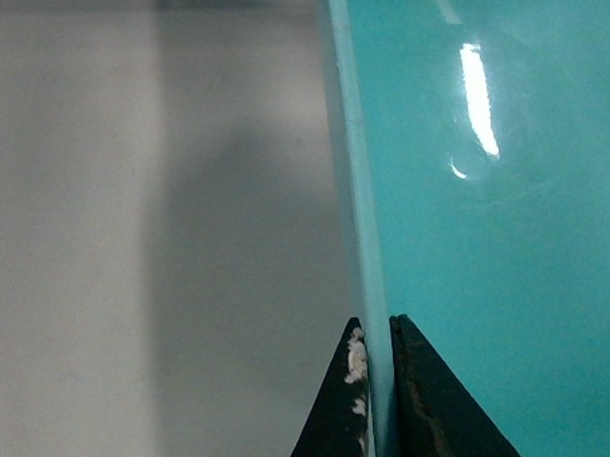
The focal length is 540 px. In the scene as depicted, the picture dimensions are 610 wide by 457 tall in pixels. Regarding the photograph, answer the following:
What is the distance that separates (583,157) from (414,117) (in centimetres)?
6.7

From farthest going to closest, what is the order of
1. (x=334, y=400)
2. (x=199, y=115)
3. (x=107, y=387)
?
1. (x=199, y=115)
2. (x=107, y=387)
3. (x=334, y=400)

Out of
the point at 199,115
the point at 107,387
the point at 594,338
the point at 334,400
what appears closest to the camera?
the point at 334,400

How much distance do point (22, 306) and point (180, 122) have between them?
0.131 meters

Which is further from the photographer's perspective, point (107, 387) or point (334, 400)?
point (107, 387)

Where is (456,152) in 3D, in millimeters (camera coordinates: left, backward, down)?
(-56, -197, -28)

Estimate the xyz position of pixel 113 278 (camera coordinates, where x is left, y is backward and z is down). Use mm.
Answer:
(94, -272, 24)

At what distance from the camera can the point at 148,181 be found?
301 mm

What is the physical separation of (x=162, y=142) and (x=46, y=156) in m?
0.063

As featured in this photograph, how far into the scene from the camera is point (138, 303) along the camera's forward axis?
266 millimetres

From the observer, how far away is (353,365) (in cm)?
8.0

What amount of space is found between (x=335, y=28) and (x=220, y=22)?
29.6 cm

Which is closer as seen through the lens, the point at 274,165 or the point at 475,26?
the point at 475,26

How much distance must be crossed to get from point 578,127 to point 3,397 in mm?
265

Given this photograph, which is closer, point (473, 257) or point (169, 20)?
point (473, 257)

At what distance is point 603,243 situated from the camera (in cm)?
19.2

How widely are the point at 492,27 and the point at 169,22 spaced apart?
0.233 m

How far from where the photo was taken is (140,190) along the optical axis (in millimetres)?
297

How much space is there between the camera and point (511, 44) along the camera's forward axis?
8.21 inches

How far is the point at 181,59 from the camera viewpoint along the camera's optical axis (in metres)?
0.348

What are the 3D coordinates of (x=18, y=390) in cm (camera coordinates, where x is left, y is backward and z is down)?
(12.6, -24.4, 7.1)

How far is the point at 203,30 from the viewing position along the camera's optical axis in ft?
1.186

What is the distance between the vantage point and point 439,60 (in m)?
0.205
